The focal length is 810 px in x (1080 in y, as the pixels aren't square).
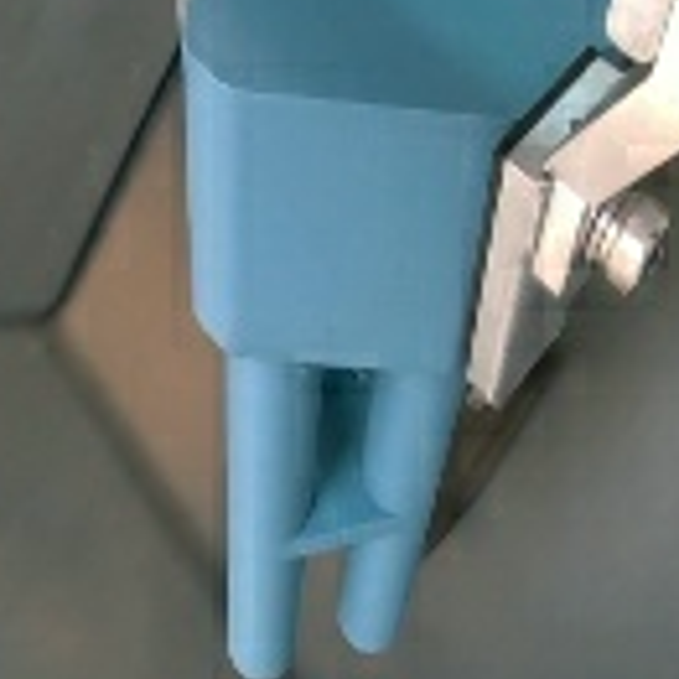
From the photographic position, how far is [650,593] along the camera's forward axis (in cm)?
41.2

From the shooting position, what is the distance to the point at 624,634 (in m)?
0.417

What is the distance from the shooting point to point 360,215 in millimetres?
132

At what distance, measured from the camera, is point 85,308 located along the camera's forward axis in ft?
1.882

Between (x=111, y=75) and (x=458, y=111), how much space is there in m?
0.454

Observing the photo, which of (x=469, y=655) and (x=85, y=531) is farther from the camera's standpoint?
(x=85, y=531)

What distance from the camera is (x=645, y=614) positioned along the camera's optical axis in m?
0.413

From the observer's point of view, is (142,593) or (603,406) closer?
(603,406)

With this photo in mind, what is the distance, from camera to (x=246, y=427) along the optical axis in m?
0.171

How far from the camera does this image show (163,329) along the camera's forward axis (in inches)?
21.42

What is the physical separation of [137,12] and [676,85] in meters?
0.476

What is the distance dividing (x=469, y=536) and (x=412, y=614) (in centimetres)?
5.0

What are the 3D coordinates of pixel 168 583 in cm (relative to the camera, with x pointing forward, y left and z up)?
(51.4, 11.0, -11.7)

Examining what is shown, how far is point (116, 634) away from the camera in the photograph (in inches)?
19.55

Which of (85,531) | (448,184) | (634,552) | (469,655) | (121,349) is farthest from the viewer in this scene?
(121,349)

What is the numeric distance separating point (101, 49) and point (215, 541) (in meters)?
0.252

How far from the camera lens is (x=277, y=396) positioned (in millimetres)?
163

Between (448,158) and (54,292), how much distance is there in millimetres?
502

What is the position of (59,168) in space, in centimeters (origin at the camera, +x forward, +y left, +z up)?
(54.6, 19.0, 8.7)

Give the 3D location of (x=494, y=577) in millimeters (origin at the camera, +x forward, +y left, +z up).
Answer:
(447, -86, -99)

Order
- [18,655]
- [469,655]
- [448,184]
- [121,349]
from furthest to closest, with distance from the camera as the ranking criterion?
[121,349] > [18,655] > [469,655] > [448,184]

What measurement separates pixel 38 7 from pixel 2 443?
217 millimetres

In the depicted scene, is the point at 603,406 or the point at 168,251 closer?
the point at 603,406
